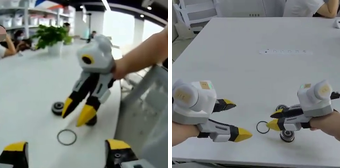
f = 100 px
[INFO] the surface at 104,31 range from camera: 466.4 centimeters
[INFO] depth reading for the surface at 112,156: 6.7 centimeters
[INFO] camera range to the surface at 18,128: 19.0 centimeters
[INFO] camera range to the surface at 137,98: 29.7 centimeters
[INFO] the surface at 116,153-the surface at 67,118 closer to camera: The surface at 116,153
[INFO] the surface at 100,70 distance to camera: 21.1 centimeters
